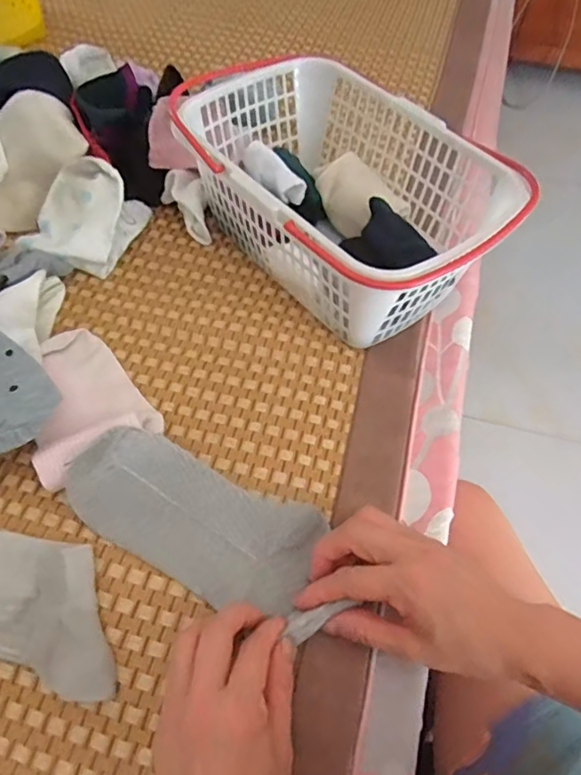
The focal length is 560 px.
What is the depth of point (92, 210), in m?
0.488
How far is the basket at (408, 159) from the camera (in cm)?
50.6
